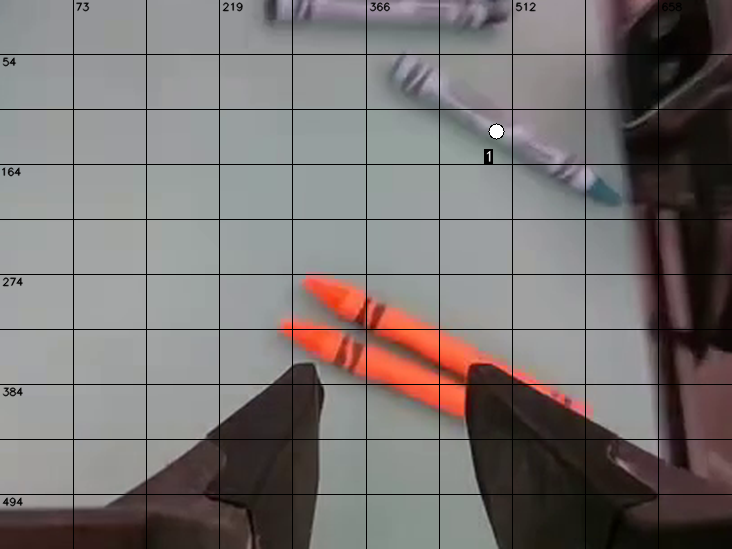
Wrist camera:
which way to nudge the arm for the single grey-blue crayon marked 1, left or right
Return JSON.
{"value": "right"}
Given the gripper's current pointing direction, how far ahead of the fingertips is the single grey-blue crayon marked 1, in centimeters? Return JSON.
{"value_cm": 11.1}
